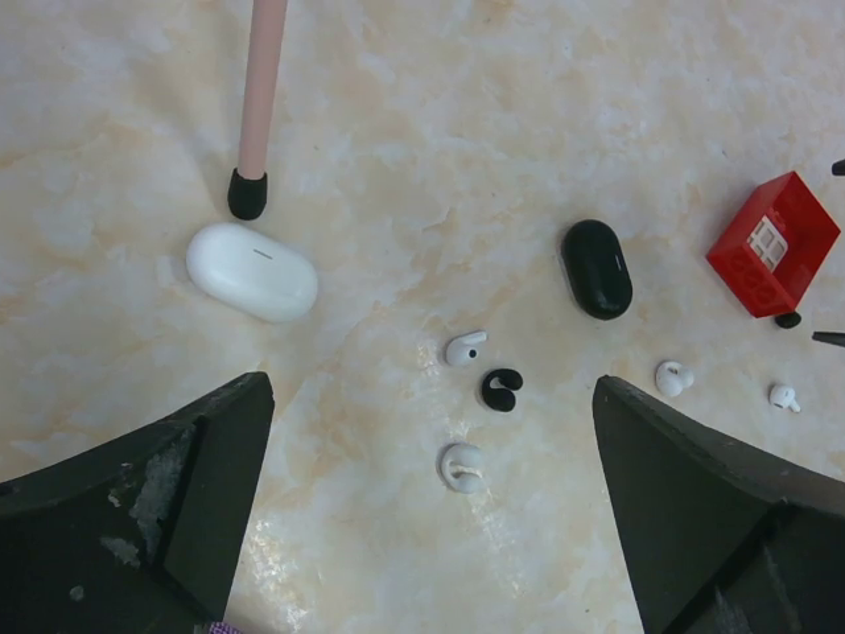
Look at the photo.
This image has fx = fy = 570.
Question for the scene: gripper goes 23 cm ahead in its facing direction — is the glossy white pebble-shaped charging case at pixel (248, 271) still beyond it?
no
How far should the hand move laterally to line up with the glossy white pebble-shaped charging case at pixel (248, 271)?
left: 8.9 cm
